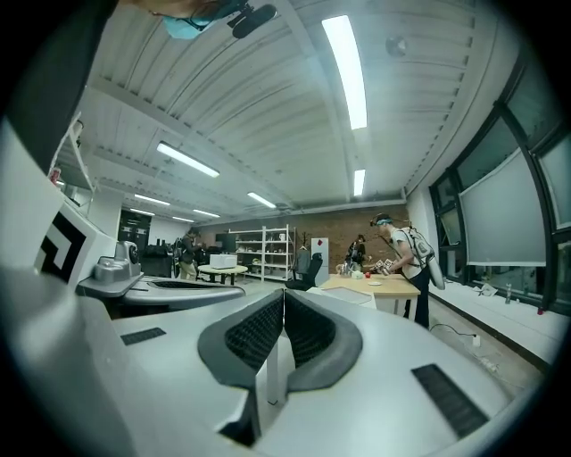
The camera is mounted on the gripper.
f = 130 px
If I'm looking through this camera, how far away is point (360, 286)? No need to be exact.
It's roughly 126 centimeters from the lens.
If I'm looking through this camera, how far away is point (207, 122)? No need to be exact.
It's roughly 154 centimeters from the lens.
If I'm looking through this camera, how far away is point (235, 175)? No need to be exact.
It's roughly 309 centimeters from the lens.
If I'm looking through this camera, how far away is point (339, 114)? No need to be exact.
It's roughly 145 centimeters from the lens.
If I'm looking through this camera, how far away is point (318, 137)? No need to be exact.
It's roughly 191 centimeters from the lens.
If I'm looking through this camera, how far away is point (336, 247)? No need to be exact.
It's roughly 428 centimeters from the lens.
